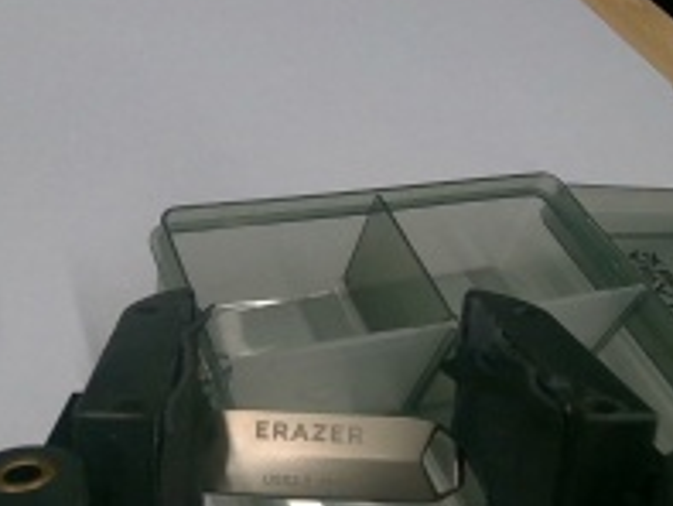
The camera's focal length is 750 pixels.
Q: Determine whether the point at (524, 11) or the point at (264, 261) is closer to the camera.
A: The point at (264, 261)
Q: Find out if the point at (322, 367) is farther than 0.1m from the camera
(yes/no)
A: Yes
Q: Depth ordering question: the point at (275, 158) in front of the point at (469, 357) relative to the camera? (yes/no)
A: No
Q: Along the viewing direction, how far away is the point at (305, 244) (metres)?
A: 0.216m
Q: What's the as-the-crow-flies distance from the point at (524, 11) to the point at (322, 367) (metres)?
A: 0.312m
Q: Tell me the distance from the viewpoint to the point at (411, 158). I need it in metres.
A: 0.307m
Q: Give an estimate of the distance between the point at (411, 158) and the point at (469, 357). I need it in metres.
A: 0.215m
